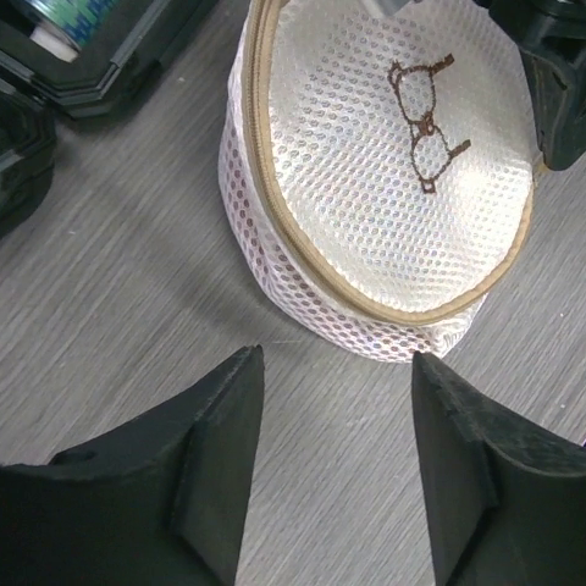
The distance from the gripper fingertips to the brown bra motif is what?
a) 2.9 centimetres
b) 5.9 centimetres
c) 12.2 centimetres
c) 12.2 centimetres
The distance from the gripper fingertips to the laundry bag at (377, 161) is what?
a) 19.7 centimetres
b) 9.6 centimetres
b) 9.6 centimetres
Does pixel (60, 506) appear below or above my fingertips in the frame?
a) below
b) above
a) below
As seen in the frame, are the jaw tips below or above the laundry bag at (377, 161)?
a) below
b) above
a) below
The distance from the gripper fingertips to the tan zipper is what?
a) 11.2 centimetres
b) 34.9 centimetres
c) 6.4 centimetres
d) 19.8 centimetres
c) 6.4 centimetres
